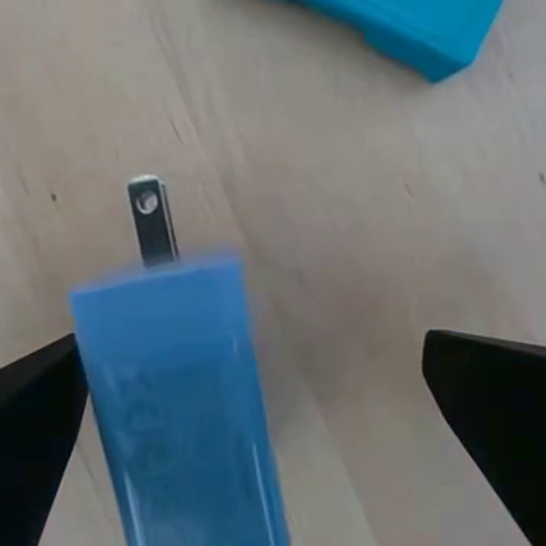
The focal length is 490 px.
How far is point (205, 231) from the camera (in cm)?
11.7
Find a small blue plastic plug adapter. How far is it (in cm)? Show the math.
Location: (182, 402)
Edge pixels: (88, 383), (254, 354)
Apparent span = sqrt((254 - 88)^2 + (383 - 354)^2) = 169 px
Real span: about 2.6 cm
Depth = focal length * real span / apparent span = 490 * 2.6 / 169 = 7.5 cm
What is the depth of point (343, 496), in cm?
12.5
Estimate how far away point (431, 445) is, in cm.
12.4
